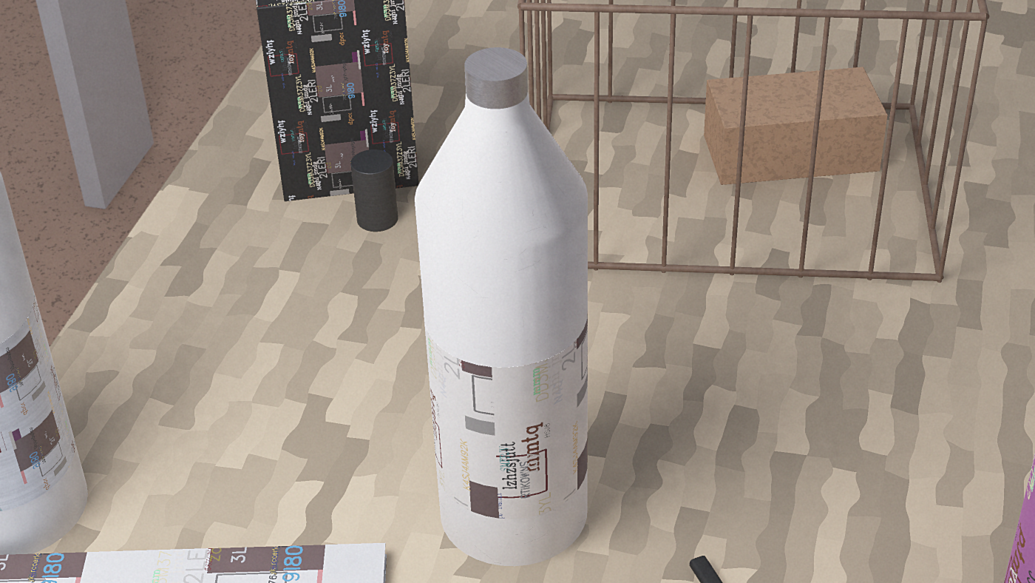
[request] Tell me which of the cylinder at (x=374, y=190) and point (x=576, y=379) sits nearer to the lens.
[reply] point (x=576, y=379)
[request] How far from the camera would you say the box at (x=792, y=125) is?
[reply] around 1218 mm
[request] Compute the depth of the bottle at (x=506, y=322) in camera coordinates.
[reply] around 849 mm
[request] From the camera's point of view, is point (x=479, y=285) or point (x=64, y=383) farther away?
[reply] point (x=64, y=383)
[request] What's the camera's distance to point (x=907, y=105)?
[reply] around 1312 mm
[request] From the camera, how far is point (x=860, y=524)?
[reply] around 985 mm
